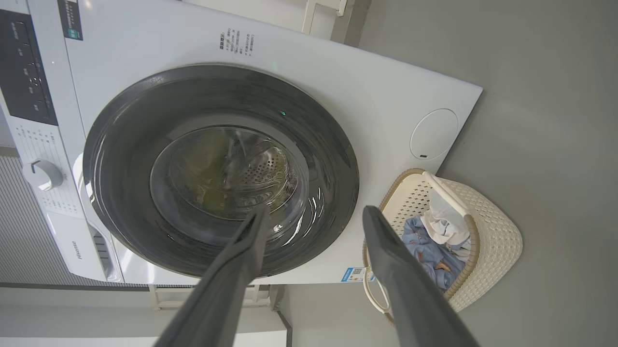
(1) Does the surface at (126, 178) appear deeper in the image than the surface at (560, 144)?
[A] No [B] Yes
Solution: B
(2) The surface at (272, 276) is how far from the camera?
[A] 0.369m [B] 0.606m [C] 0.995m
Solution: B
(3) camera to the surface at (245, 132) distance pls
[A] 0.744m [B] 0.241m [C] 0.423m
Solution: C
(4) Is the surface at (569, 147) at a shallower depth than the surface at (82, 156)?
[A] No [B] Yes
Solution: B
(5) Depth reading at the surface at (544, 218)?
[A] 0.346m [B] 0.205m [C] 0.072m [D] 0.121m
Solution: A
